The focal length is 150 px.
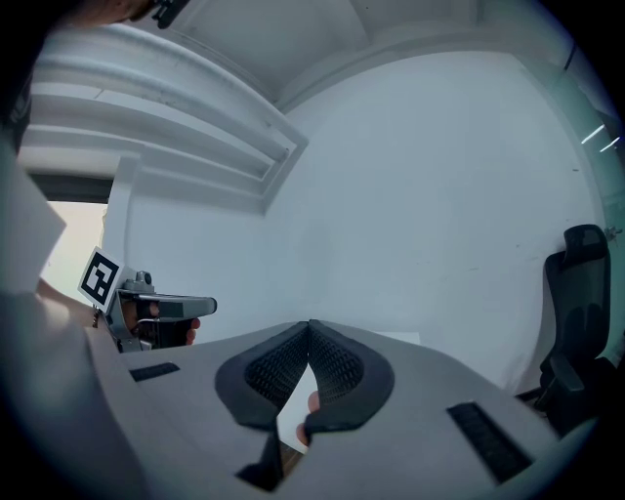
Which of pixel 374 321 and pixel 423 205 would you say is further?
pixel 374 321

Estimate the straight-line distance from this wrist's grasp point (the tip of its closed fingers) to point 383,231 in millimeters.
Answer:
718

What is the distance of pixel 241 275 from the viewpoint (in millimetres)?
968

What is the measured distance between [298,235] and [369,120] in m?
0.89

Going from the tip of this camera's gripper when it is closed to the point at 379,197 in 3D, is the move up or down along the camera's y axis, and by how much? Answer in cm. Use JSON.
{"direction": "up", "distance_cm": 31.5}

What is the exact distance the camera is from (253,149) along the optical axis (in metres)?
1.02

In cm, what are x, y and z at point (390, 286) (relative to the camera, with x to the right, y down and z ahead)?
(39.8, 19.8, 68.4)

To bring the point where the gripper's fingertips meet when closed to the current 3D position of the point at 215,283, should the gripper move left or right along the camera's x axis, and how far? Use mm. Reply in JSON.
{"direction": "left", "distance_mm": 586}

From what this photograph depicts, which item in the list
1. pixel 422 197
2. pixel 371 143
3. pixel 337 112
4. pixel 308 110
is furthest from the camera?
pixel 308 110

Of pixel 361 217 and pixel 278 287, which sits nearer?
pixel 361 217

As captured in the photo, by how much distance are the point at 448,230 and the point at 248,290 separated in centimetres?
123.6

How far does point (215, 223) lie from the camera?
2.825 feet

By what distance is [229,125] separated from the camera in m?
0.68

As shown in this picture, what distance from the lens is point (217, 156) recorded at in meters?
0.88

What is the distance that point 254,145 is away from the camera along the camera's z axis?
0.90 meters

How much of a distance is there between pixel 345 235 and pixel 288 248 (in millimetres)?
430

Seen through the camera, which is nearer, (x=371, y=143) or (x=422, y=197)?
(x=422, y=197)

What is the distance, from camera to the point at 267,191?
1194 millimetres

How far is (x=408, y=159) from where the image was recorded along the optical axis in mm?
616

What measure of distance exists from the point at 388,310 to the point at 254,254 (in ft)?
3.18

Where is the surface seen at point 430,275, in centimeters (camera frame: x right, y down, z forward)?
(55.9, 13.3, 58.0)

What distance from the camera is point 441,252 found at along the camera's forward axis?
0.55m

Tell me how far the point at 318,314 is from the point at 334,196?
0.75m

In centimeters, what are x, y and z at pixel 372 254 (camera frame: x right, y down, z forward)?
(31.8, 3.5, 73.6)

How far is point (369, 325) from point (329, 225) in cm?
62.3

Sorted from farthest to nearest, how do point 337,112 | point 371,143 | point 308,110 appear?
point 308,110, point 337,112, point 371,143

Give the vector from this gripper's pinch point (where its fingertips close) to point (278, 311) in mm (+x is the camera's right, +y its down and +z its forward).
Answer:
(-254, 453, 1000)
